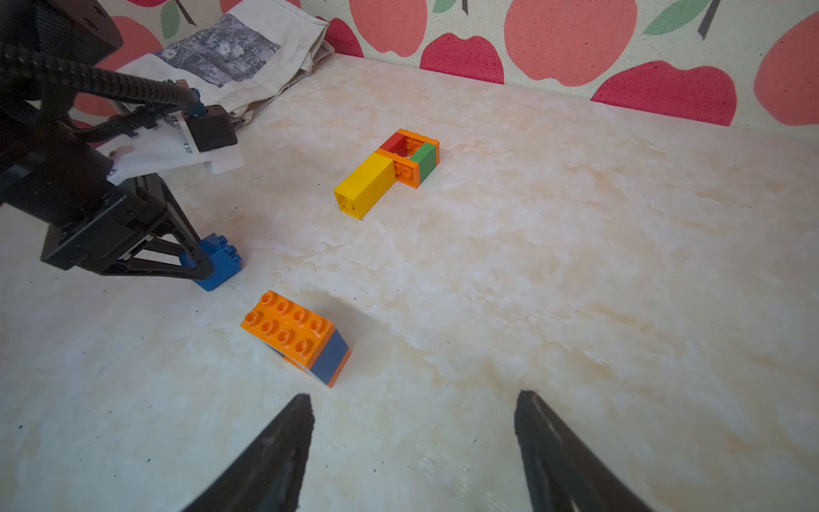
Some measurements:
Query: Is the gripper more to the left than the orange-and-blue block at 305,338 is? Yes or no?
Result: No
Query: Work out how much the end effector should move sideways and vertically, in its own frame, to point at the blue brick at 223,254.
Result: Left 18.8 cm, then down 4.4 cm
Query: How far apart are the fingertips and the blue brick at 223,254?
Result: About 26.7 cm
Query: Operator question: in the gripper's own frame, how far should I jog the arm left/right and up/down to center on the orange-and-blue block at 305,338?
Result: Left 7.6 cm, then down 5.6 cm
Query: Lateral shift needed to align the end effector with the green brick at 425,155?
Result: Right 1.4 cm
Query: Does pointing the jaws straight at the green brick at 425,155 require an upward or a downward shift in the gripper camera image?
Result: Up
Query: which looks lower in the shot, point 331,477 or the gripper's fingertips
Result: Point 331,477
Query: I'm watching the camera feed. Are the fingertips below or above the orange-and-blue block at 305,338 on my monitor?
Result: Below
